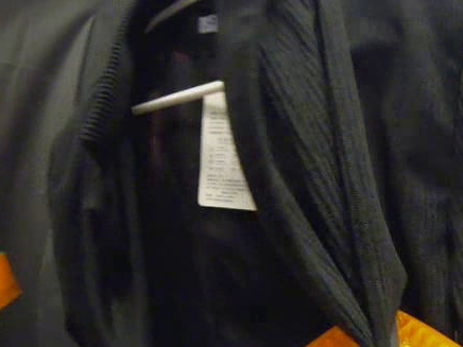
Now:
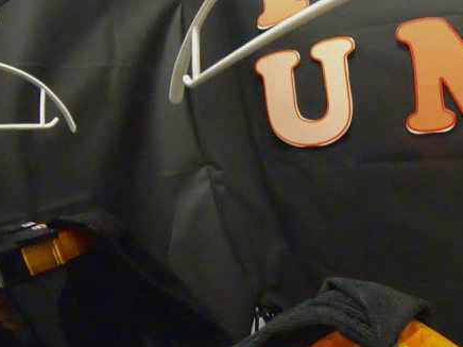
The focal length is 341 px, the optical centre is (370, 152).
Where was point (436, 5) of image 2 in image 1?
hidden
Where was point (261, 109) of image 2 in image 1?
hidden
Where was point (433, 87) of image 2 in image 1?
hidden
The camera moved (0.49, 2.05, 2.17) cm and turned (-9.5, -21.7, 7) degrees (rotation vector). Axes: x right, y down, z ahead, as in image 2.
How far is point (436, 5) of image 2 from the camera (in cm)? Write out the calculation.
Same point in image 1: hidden, so can't triangulate
Depth ≈ 79.7 cm
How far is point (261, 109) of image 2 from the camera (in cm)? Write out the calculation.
Same point in image 1: hidden, so can't triangulate
Depth ≈ 102.7 cm
